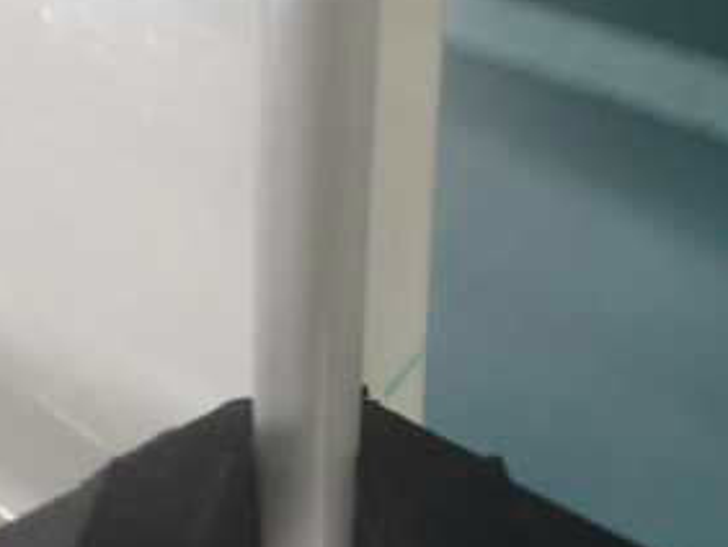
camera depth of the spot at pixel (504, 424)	37 centimetres
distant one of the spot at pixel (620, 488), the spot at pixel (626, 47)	the spot at pixel (620, 488)
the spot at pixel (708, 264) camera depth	30 centimetres
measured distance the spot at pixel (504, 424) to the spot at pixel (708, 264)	8 centimetres
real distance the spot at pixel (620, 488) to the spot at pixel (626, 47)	9 centimetres
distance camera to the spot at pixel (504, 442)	37 centimetres
